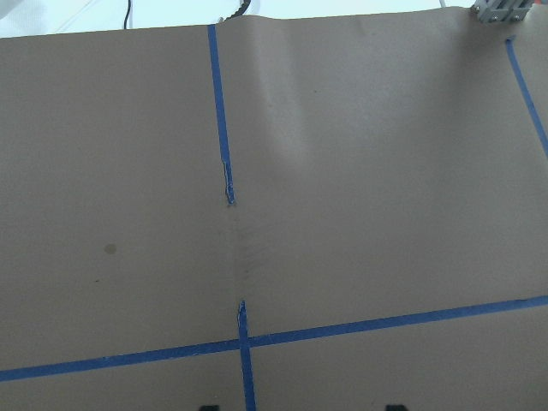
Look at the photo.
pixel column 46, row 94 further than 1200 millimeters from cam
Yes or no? no
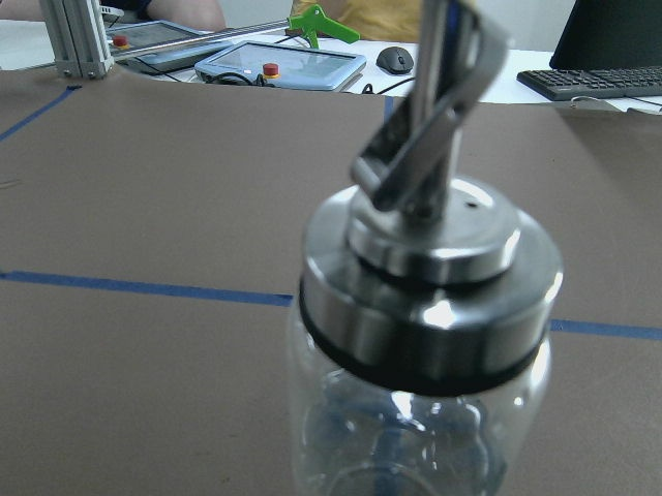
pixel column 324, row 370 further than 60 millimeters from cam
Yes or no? yes
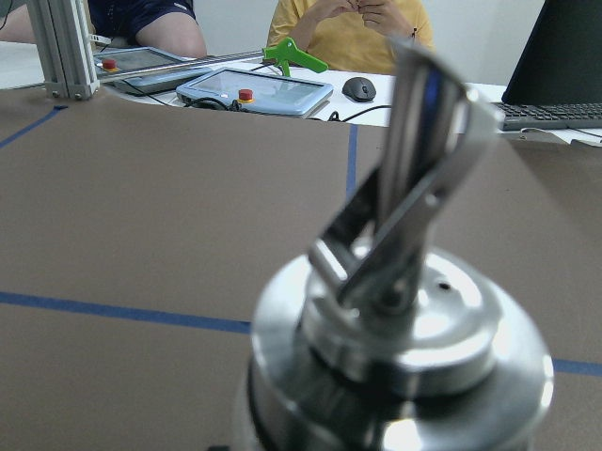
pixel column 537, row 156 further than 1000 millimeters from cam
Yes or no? no
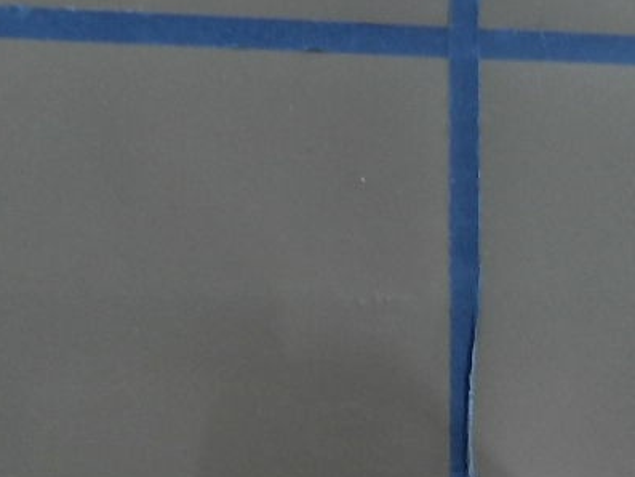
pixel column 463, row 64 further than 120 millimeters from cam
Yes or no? yes
